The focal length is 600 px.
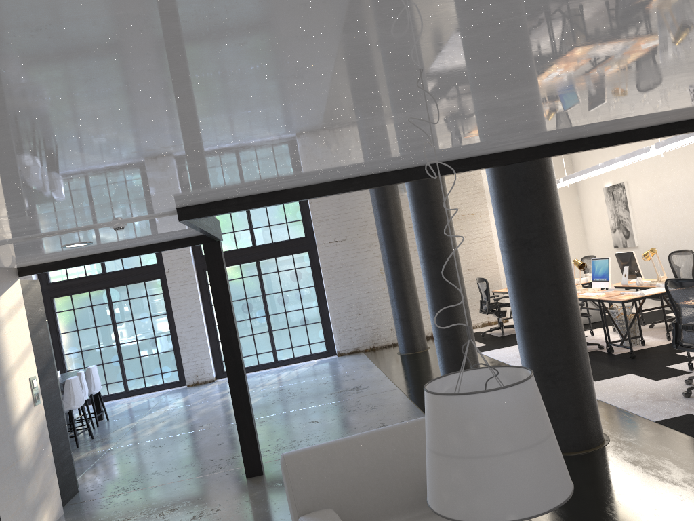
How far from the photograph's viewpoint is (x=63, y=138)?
6.03 feet

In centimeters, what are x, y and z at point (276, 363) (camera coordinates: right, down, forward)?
(-144, 190, 1224)

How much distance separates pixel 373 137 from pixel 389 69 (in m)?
0.91

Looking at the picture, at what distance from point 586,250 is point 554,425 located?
8.78 metres

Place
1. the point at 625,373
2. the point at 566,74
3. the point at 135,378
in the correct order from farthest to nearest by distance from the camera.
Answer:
the point at 135,378 → the point at 625,373 → the point at 566,74

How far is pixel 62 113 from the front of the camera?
1.61 meters

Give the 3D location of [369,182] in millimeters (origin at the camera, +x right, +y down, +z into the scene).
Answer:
(143, -546, 3778)

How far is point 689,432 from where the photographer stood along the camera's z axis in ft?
15.2

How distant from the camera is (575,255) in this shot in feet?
41.4

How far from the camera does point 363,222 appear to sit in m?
12.2

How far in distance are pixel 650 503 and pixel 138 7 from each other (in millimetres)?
3857

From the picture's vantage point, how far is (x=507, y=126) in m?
3.01

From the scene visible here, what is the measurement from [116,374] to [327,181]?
9.76 m

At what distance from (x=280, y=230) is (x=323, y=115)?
33.8ft

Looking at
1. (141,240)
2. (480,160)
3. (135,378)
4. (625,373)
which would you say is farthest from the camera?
(135,378)

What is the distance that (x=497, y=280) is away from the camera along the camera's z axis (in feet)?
40.8

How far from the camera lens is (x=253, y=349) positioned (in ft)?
40.2

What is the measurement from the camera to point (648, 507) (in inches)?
141

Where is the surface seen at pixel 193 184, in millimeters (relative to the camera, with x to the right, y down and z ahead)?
(-762, -425, 2984)

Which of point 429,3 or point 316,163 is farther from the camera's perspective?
point 316,163

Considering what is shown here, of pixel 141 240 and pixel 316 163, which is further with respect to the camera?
pixel 141 240

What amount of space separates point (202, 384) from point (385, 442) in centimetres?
896

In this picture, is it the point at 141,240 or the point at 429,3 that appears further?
the point at 141,240
